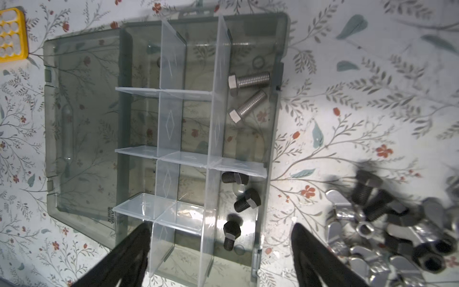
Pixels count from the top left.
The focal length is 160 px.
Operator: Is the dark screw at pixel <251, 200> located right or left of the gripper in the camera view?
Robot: Right.
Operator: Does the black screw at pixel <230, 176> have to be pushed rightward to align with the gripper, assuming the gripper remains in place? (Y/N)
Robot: N.
